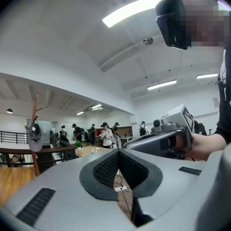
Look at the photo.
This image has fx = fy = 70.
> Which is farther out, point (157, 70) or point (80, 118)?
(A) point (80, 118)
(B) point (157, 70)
A
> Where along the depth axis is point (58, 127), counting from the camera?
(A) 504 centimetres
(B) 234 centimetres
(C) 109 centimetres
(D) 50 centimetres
A
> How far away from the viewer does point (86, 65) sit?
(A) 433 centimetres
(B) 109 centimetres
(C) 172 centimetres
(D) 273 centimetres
C
